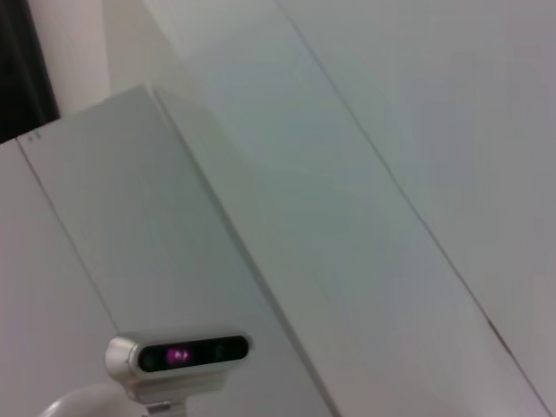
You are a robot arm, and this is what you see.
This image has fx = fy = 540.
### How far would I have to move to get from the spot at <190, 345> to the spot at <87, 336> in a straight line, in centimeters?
Around 109.3 centimeters.

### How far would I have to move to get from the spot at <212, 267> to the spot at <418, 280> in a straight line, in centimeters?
Around 78.9 centimeters.

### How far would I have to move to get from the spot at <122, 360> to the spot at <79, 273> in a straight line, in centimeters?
Around 111.0 centimeters.

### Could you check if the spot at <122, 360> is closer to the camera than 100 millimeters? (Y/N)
N.

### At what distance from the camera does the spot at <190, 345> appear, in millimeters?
Around 353 millimeters.

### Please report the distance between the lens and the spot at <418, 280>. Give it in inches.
Around 28.4 inches.

